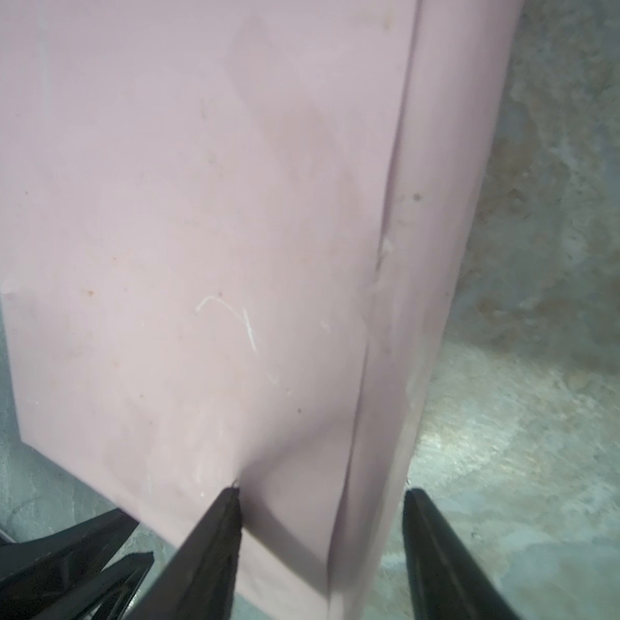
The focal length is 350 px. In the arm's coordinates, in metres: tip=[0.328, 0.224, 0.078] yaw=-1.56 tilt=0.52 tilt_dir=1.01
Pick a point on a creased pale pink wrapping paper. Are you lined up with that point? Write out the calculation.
Creased pale pink wrapping paper: at (227, 252)
Going straight down, the gripper lands at: (329, 508)
Offset right in the image ≈ -0.019 m
Offset up in the image ≈ 0.064 m
Image right, in the arm's axes = (cos(yaw), sin(yaw)) = (cos(-1.56), sin(-1.56)) = (0.011, -1.000)
Image up, in the arm's axes = (-sin(yaw), cos(yaw)) = (1.000, 0.011)
Move = offset right × image right + offset up × image up = -0.019 × (0.011, -1.000) + 0.064 × (1.000, 0.011) = (0.064, 0.020) m
New position = tip + move = (0.328, 0.224) + (0.064, 0.020) = (0.392, 0.244) m
Length of the move = √(0.064² + 0.020²) = 0.067 m
Lined up (within 0.02 m)? 0.067 ≥ 0.02, so no
